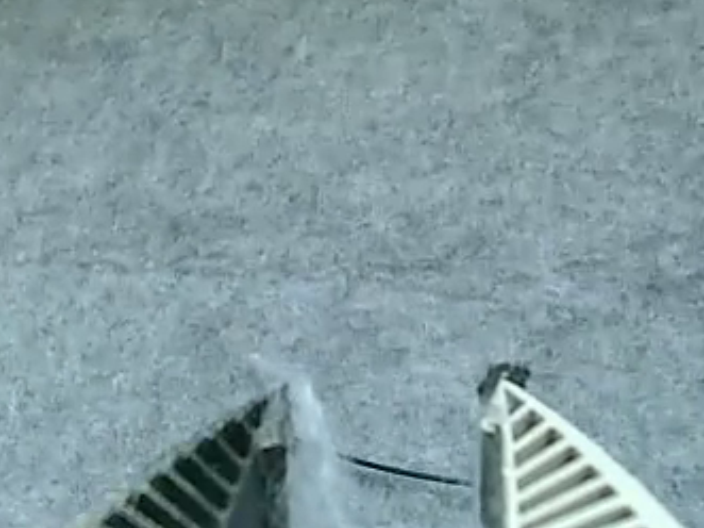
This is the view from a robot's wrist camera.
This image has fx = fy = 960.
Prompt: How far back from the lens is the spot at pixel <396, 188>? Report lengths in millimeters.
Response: Looks like 294 mm.

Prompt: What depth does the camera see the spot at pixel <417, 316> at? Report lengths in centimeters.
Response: About 27.6 cm.

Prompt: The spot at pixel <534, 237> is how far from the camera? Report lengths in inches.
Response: Around 10.7 in.

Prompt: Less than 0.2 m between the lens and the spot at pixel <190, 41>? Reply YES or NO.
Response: NO.

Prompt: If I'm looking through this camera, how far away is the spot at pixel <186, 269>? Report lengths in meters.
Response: 0.311 m, roughly.

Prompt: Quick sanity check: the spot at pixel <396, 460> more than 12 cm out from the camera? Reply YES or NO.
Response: YES.

